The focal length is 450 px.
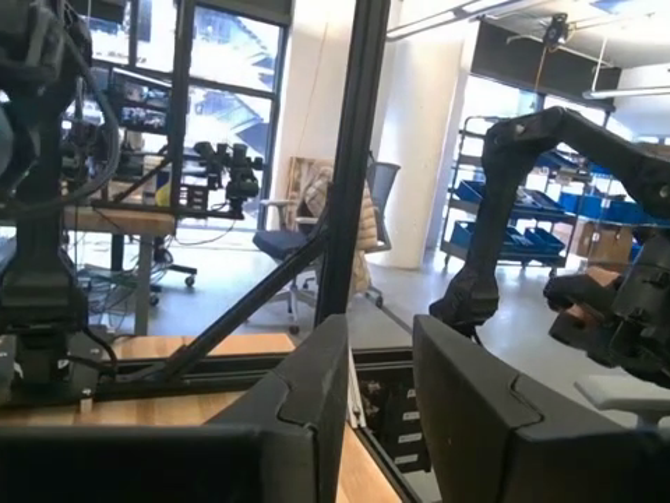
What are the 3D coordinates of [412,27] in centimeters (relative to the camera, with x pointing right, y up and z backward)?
(74.4, 214.4, -430.7)

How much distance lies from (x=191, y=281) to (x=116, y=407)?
116.58 inches

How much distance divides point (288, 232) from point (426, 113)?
7.248 feet

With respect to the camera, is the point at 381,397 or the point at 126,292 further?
the point at 126,292

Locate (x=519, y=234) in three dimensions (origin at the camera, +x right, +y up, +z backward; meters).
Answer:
(2.115, 0.199, -5.108)

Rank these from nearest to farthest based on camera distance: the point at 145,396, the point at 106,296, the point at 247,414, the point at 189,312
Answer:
the point at 247,414, the point at 145,396, the point at 106,296, the point at 189,312

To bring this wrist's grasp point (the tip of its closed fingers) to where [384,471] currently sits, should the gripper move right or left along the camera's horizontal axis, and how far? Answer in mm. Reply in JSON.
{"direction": "right", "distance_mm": 43}

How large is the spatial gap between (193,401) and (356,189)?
0.350m

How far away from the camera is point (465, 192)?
479.9cm

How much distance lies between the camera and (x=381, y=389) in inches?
28.11

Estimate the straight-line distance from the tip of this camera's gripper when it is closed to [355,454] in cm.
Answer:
46.6

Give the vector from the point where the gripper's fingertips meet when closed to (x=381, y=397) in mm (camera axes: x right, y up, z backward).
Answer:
(62, -212, -606)

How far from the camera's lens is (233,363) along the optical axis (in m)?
0.661

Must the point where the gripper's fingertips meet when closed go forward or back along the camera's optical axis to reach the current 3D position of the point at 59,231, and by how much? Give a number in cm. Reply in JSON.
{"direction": "forward", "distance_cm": 39.1}

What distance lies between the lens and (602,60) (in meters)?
5.159

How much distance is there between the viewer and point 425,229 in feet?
15.663

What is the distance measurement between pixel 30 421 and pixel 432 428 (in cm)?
56.9

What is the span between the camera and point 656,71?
4.991 metres

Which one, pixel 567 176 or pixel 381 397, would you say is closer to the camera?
pixel 381 397

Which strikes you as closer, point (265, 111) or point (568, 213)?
point (265, 111)

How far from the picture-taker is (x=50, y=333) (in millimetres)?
522

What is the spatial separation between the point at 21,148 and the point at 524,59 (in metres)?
5.706

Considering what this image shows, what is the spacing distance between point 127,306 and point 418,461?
2138 millimetres

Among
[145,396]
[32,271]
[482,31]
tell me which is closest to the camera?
[32,271]

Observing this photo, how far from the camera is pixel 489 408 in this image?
0.063m

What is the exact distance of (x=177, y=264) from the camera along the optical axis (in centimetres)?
343.0

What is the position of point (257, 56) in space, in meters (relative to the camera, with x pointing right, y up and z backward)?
(-0.738, 1.863, -4.342)
